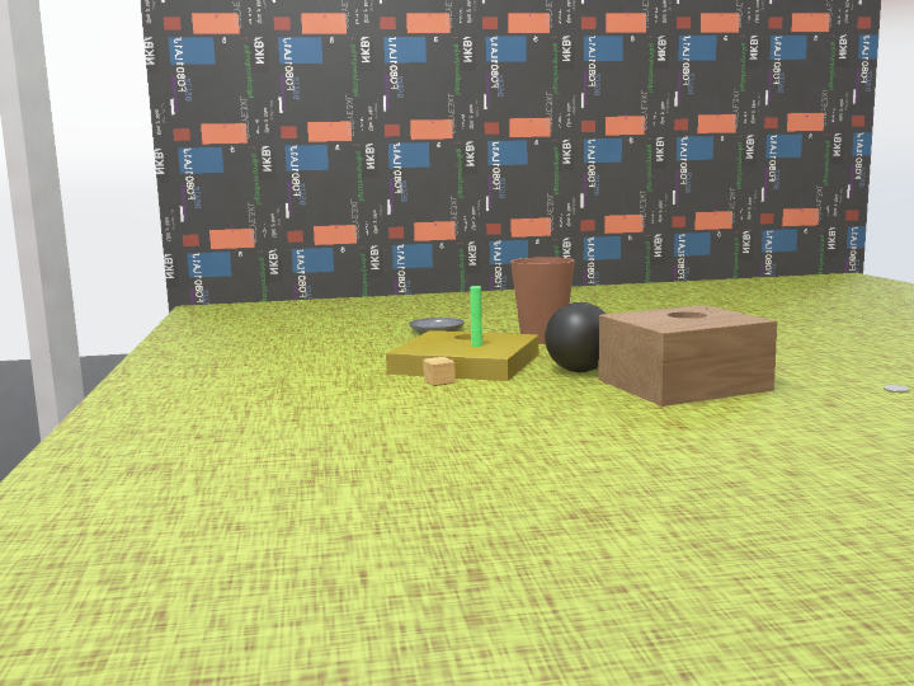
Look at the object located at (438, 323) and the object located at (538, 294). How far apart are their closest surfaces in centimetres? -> 7.8
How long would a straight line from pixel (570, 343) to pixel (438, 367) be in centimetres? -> 12.3
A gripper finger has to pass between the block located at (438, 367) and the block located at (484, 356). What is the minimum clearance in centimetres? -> 0.4
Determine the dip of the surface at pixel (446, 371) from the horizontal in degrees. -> 90
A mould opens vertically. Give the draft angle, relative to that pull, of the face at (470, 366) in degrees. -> 0
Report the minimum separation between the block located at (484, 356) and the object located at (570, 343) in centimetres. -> 2.5
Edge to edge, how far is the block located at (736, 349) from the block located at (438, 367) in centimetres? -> 13.2
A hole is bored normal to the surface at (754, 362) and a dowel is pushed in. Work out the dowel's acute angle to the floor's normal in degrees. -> 90
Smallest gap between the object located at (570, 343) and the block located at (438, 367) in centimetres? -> 9.2
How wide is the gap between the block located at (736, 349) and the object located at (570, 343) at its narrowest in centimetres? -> 0.4
